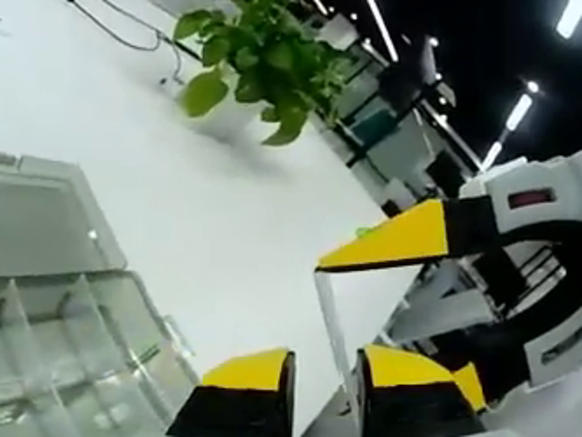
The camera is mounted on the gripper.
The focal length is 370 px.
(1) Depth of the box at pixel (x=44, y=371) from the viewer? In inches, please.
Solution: 7.2 inches
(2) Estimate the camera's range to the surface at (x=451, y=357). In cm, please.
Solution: 12.1 centimetres
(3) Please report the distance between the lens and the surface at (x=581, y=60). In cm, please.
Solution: 248.1 centimetres
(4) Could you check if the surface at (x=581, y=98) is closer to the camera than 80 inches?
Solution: no
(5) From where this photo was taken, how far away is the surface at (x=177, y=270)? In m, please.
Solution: 0.367 metres
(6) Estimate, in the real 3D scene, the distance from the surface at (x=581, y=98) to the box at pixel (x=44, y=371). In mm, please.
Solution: 4392 millimetres
